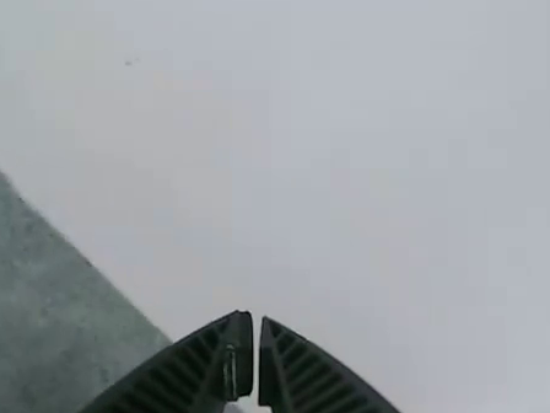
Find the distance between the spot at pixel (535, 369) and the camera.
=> Around 41.4 cm.
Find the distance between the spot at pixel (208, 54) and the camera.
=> Around 31.4 cm.
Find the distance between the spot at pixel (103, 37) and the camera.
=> Around 31.3 cm.
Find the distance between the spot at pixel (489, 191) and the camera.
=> Around 33.4 cm.
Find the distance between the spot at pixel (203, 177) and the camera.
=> Around 37.5 cm.
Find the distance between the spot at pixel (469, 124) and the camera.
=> Around 31.2 cm.
